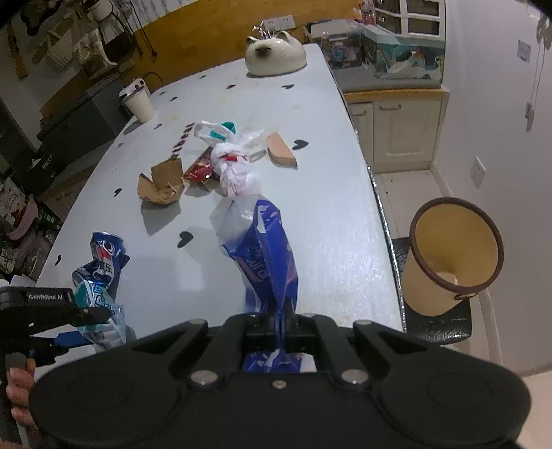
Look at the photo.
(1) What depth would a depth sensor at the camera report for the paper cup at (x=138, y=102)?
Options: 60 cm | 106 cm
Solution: 60 cm
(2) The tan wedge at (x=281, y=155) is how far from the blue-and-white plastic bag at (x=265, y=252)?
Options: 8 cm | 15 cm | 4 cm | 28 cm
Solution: 28 cm
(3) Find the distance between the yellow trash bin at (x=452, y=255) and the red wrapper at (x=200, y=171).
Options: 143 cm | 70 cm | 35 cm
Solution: 70 cm
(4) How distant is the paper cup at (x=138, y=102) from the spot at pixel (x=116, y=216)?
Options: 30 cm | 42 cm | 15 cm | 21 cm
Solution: 42 cm
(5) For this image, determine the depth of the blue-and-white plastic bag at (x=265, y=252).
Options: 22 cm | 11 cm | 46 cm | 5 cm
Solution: 11 cm
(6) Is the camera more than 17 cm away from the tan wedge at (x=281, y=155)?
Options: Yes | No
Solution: Yes
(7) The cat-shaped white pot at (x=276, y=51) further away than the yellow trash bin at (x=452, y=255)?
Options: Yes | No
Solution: No
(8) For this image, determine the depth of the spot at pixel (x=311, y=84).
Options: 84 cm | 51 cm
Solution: 51 cm
